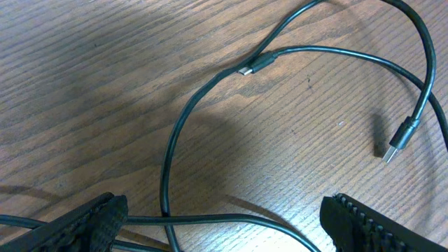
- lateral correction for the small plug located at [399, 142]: right
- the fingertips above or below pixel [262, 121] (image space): below
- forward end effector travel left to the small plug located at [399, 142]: 2.6 in
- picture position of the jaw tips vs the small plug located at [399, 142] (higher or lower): lower
